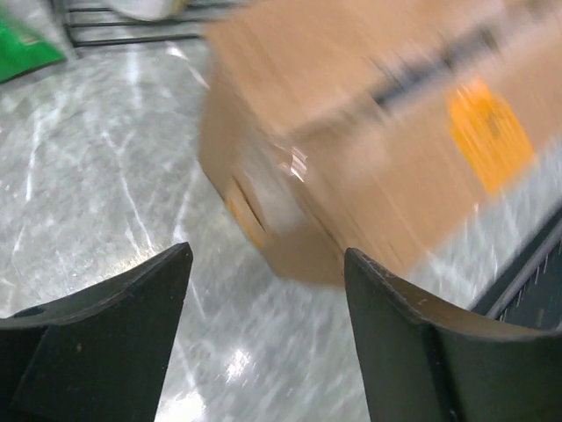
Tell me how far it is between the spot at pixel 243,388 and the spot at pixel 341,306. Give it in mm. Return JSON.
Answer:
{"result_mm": 122}
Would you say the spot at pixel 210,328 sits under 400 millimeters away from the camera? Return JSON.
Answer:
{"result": true}
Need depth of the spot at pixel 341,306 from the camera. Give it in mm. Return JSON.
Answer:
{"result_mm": 350}
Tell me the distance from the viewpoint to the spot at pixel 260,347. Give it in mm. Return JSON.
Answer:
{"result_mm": 324}
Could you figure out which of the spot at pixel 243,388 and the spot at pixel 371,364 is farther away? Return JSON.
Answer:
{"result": "spot at pixel 243,388"}
